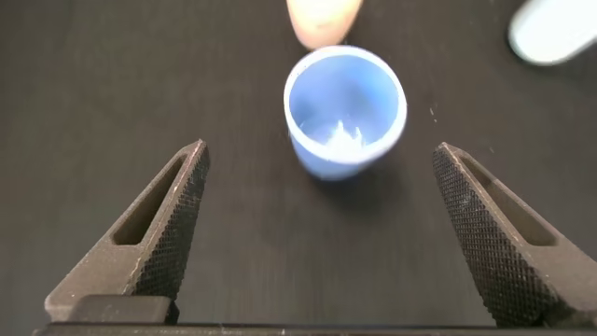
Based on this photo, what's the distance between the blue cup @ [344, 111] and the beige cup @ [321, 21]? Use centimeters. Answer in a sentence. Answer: In the real scene, the blue cup @ [344, 111] and the beige cup @ [321, 21] are separated by 8.4 cm, point to point.
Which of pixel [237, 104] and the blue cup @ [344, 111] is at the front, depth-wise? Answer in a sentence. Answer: Between pixel [237, 104] and the blue cup @ [344, 111], the one more in the foreground is the blue cup @ [344, 111].
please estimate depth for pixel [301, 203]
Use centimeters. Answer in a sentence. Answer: As far as I can tell, pixel [301, 203] is 27.7 cm from the camera.
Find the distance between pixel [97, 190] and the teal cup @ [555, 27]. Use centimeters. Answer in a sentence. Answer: As the crow flies, pixel [97, 190] to the teal cup @ [555, 27] is 44.4 cm.
